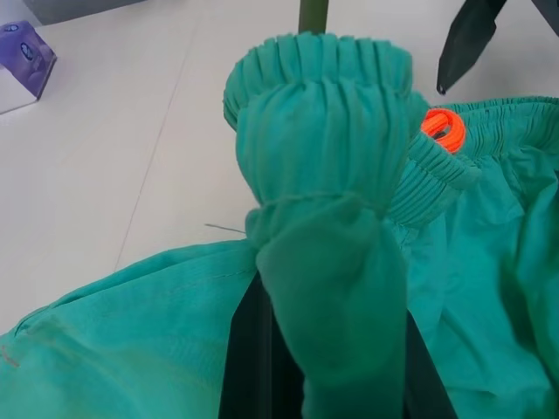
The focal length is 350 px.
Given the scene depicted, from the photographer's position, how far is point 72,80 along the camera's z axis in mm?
482

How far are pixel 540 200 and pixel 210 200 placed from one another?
0.725ft

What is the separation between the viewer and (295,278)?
6.4cm

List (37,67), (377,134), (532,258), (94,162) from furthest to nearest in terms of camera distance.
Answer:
1. (37,67)
2. (94,162)
3. (532,258)
4. (377,134)

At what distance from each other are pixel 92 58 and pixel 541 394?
2.003ft

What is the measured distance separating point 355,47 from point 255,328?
5.6 centimetres

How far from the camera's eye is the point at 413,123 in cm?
6.8

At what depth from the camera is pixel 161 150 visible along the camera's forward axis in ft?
1.127

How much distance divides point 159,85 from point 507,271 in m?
0.406

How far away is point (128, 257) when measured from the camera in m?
0.276

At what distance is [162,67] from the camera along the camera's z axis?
43.8cm

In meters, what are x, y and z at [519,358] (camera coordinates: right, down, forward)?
(0.088, 0.054, 0.124)

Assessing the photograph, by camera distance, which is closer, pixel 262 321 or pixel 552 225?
pixel 262 321

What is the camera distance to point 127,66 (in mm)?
465

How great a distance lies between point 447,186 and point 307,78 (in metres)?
0.075

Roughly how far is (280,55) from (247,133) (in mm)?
16

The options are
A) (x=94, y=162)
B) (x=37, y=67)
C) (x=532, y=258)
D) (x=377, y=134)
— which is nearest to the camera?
(x=377, y=134)

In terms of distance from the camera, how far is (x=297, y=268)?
0.063 m

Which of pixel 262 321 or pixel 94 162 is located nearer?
pixel 262 321

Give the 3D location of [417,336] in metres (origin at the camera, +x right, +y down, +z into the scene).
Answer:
(0.028, 0.025, 0.068)

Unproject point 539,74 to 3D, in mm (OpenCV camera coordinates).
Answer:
(208, -109, 271)

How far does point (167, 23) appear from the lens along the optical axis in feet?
1.677
